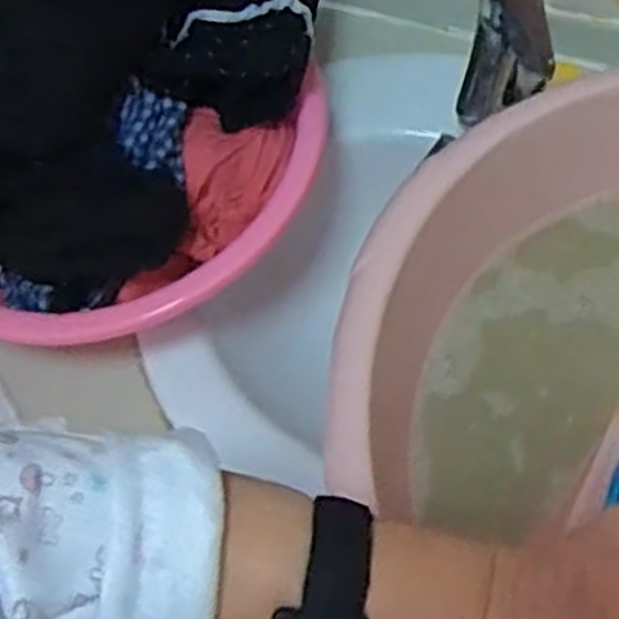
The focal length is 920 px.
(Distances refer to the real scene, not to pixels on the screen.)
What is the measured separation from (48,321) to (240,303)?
0.556 feet

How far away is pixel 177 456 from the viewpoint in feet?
1.139

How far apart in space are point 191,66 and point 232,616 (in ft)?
1.384

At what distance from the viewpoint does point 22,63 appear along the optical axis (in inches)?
24.47

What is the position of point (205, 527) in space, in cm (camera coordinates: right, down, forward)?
(-3.6, 7.2, 33.2)

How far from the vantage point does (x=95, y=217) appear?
0.641m

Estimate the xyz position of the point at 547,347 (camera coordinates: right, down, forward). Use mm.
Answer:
(154, 22, 606)

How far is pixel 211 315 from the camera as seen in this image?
0.744m

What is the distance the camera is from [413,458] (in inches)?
23.23

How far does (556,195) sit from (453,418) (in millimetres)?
170

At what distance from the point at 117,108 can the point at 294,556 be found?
0.390 meters

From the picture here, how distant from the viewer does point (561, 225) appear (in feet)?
2.114

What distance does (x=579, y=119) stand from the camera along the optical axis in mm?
590

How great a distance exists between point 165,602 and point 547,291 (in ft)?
1.235

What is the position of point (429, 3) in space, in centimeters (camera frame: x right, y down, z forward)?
(11.4, -29.1, 84.6)

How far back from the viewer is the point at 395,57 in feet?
2.859

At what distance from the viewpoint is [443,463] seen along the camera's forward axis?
58.9 cm
